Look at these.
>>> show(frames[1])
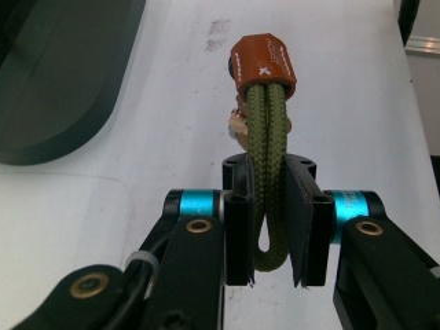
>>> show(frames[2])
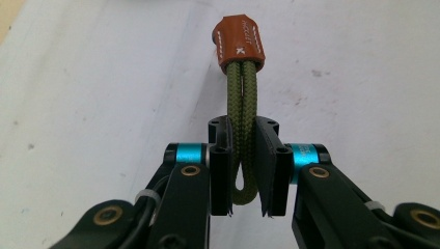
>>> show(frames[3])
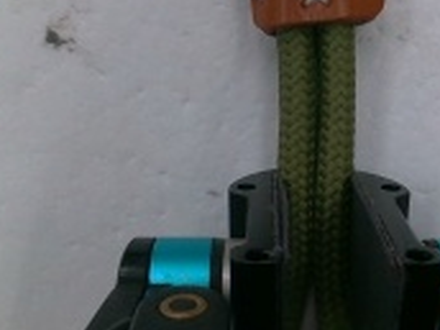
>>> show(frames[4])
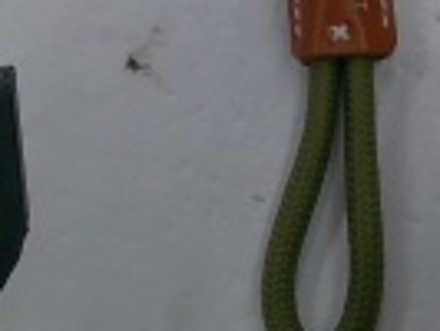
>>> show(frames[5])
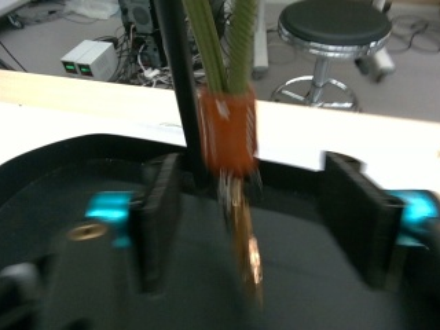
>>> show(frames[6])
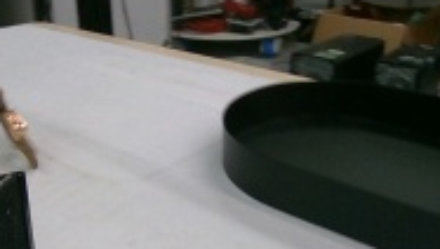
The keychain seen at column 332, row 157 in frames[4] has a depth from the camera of 0.166m.
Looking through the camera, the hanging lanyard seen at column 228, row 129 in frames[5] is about 0.098m away.
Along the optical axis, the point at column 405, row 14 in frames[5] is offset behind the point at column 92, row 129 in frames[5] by 1.650m.
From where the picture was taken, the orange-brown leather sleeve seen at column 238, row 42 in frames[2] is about 0.101m away.
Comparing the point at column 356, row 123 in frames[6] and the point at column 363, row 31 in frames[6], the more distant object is the point at column 363, row 31 in frames[6].
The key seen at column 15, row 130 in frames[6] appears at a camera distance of 0.317m.
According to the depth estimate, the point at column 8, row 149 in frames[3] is 0.119m from the camera.
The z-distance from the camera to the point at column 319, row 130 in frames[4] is 0.158m.
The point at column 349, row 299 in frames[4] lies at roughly 0.158m from the camera.
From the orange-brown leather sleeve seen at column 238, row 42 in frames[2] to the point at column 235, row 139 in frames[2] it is 0.044m.
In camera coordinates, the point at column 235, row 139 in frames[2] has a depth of 0.091m.
